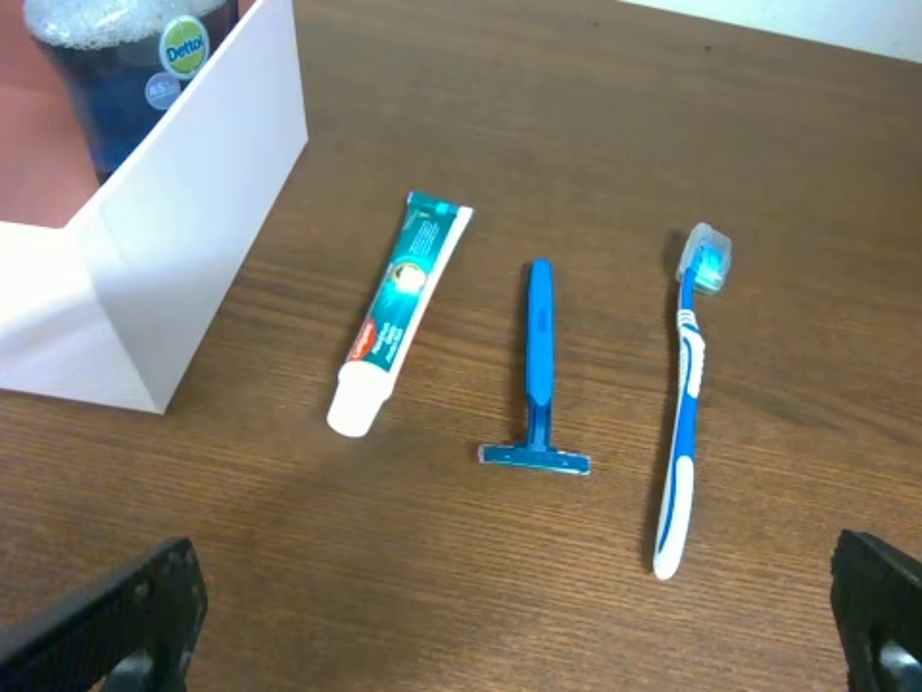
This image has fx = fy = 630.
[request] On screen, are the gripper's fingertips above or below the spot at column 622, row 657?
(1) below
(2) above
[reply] (2) above
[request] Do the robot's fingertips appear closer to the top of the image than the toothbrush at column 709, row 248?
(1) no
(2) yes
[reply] (1) no
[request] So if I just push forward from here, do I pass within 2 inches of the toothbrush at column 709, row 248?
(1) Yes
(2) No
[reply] (2) No
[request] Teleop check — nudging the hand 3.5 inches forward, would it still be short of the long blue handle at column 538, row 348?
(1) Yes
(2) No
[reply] (1) Yes
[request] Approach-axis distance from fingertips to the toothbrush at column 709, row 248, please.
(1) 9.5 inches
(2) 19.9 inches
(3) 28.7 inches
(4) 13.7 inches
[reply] (1) 9.5 inches
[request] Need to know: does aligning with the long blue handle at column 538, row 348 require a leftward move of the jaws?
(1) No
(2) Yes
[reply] (1) No
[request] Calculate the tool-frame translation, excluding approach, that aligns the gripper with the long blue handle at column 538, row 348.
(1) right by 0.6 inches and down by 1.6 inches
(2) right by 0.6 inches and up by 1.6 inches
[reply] (1) right by 0.6 inches and down by 1.6 inches
